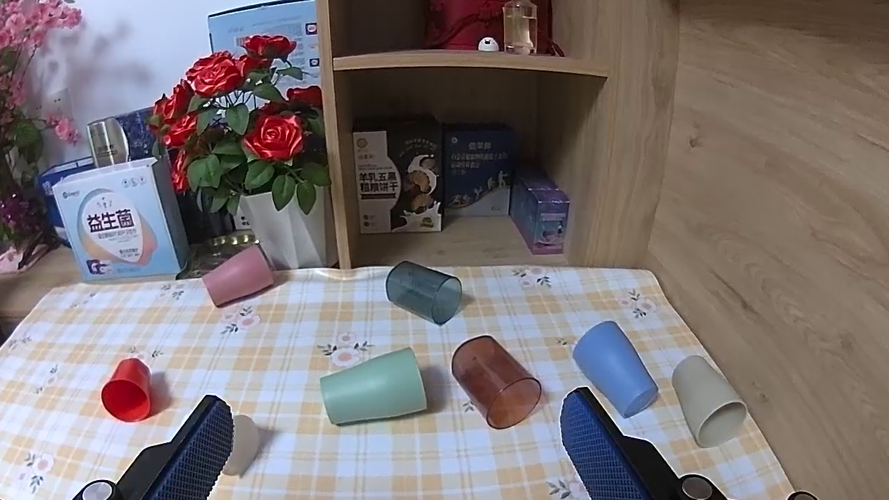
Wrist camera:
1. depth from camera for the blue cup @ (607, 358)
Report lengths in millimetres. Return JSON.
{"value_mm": 464}
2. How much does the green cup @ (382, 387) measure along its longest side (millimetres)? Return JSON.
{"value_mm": 104}
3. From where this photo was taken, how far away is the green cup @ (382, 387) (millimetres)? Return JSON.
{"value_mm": 444}
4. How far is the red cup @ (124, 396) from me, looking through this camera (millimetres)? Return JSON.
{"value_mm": 477}
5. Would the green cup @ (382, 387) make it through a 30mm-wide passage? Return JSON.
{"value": false}
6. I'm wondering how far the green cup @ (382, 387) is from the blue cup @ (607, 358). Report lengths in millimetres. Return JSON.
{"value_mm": 261}
